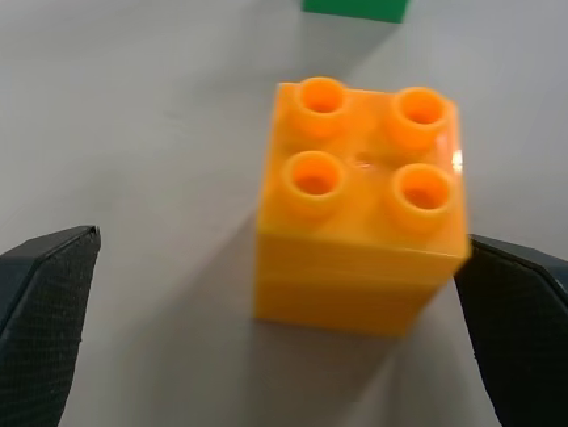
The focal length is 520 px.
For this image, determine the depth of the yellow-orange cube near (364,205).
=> That's 8.0 centimetres.
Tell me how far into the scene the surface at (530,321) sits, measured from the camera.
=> 7.8 centimetres.
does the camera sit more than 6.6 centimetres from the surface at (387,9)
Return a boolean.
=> True
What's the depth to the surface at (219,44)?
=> Roughly 15.4 centimetres.
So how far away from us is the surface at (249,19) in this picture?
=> The surface at (249,19) sits about 16.0 centimetres away.
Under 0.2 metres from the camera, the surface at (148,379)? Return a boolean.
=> True
